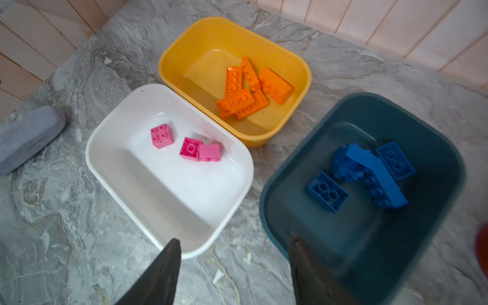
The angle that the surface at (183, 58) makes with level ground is 80 deg.
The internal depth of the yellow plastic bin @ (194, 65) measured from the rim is 62 millimetres.
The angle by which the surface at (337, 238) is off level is 2 deg.
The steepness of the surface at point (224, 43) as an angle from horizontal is 80 deg.
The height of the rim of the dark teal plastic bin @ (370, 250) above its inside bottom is 64 millimetres.
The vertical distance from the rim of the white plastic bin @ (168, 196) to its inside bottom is 63 millimetres.
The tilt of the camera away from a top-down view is 18 deg.
